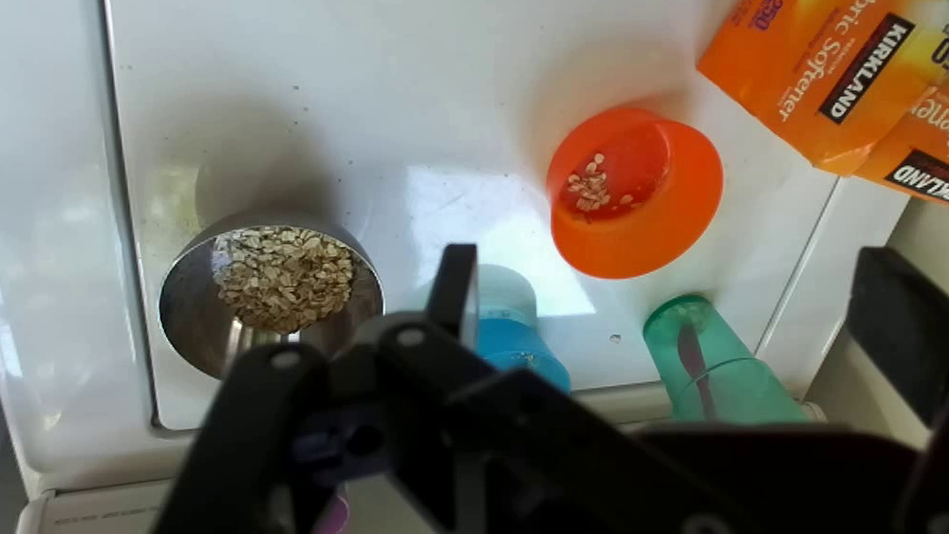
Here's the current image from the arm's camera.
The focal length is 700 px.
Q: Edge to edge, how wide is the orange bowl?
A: 11.3cm.
